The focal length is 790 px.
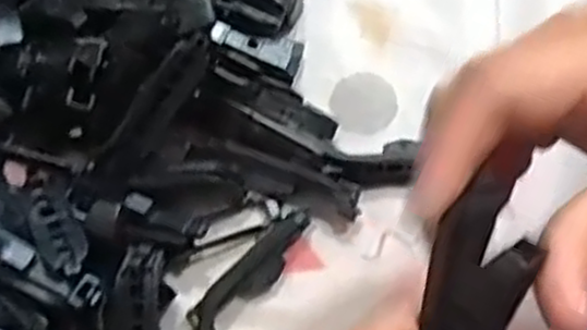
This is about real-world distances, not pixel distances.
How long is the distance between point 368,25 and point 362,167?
3.00 inches

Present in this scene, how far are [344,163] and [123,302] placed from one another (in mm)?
114

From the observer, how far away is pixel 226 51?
375 mm

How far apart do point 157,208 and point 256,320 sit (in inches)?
2.70

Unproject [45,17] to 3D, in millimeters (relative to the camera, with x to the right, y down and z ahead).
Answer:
(-116, -70, 388)

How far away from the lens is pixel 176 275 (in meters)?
0.377

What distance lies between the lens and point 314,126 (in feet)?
1.209

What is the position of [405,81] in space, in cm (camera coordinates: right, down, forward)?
(5.5, -4.1, 38.2)

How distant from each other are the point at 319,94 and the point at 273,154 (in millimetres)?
40

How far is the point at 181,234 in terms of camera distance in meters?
0.357

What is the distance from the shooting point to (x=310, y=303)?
0.367 meters

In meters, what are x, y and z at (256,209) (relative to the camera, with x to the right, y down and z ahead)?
(-0.016, 0.021, 0.378)

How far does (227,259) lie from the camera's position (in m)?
0.377

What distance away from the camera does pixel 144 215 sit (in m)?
0.363

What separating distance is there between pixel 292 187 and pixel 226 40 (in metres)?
0.076

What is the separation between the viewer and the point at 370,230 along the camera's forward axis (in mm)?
369

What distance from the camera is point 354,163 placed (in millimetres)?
363
